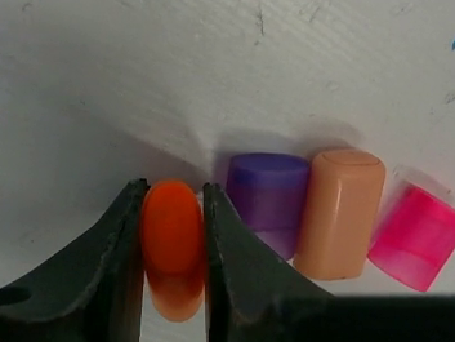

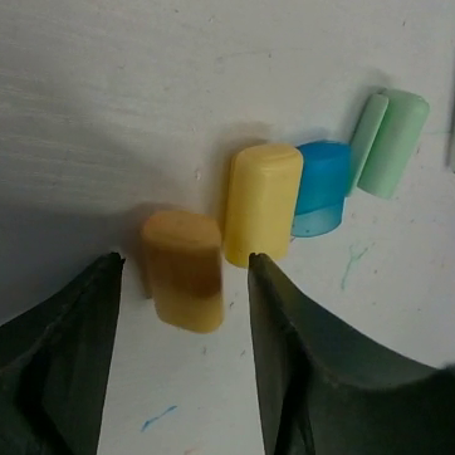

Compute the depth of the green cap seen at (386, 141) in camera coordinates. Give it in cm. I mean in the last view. About 18.1 cm
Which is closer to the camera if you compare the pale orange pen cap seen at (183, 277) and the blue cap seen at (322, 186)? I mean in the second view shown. The pale orange pen cap
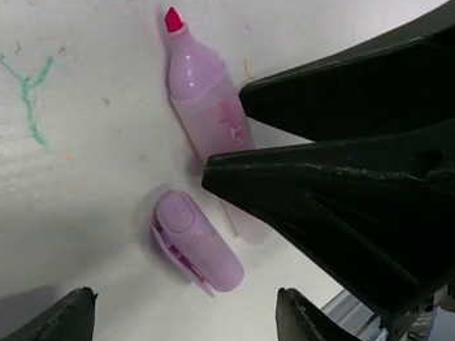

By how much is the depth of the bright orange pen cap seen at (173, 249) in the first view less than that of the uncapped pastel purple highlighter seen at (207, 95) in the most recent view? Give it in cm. 4.9 cm
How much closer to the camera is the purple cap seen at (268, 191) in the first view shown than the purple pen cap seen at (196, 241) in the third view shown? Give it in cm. 2.3 cm
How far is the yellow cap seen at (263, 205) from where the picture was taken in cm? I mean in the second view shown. About 15.3 cm
